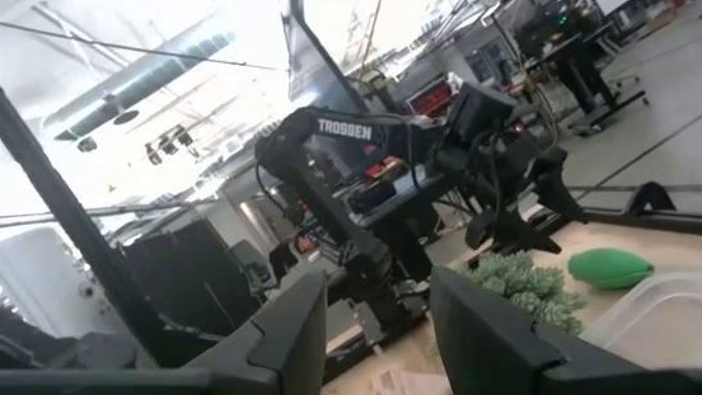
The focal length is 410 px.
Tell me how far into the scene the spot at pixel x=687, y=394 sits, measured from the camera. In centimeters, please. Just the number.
3.6
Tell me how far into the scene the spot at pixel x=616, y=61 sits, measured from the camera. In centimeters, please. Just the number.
531.7
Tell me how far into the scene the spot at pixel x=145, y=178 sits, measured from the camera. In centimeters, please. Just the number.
446.4
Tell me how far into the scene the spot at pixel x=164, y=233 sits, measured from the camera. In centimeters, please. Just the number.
468.4
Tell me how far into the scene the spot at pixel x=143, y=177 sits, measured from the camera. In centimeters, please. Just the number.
445.0
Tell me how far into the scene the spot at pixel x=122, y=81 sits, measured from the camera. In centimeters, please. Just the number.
335.6
